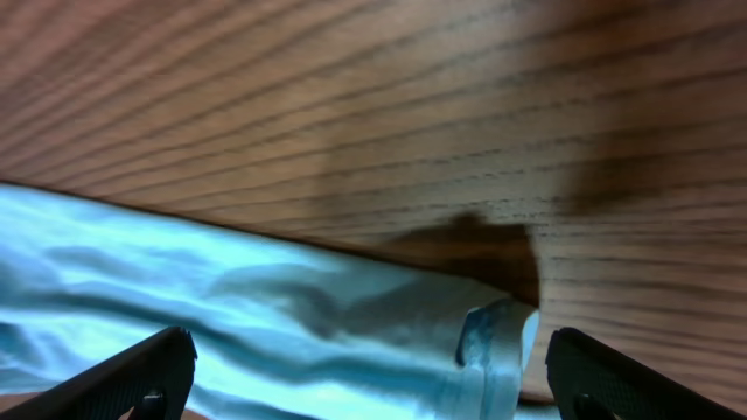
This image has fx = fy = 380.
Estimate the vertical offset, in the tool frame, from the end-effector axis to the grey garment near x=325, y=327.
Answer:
Down by 3.1 centimeters
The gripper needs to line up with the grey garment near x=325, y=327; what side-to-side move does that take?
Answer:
Left by 1.7 centimeters
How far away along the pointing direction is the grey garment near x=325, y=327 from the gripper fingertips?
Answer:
4.2 centimeters
